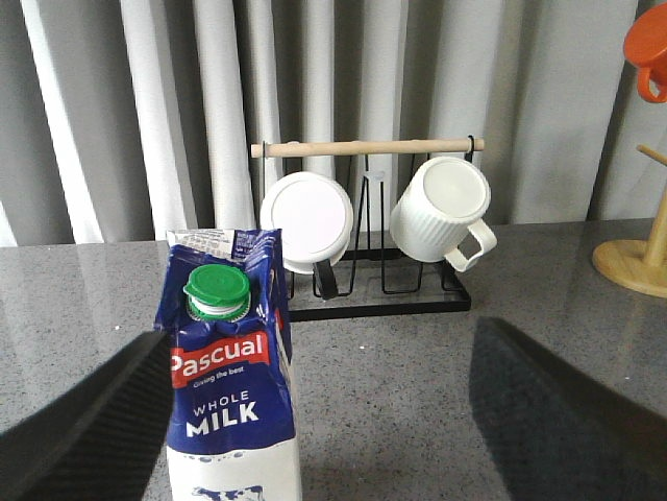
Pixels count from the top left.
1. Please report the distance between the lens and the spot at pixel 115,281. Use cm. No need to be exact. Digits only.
61
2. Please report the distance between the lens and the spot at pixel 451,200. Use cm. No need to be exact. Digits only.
48
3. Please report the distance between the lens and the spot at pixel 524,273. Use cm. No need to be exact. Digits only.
64
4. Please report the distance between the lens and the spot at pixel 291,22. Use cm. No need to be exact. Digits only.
62
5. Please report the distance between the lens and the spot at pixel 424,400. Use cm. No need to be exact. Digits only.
44
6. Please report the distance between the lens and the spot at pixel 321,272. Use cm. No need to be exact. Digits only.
47
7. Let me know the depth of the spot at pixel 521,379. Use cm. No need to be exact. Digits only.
9
